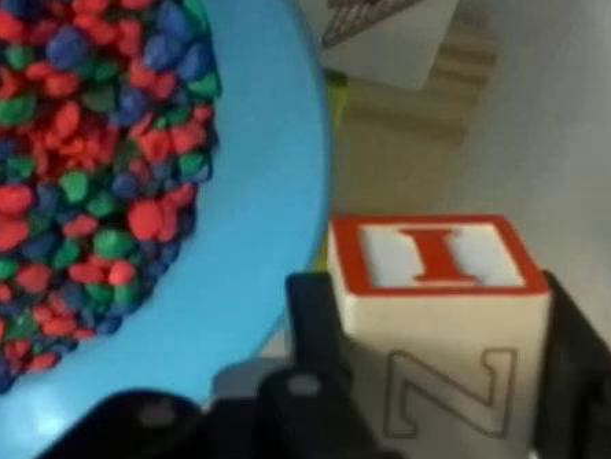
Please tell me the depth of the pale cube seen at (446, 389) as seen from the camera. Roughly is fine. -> 6 inches
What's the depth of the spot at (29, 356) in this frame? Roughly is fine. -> 9 inches
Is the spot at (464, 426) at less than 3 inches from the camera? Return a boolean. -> false
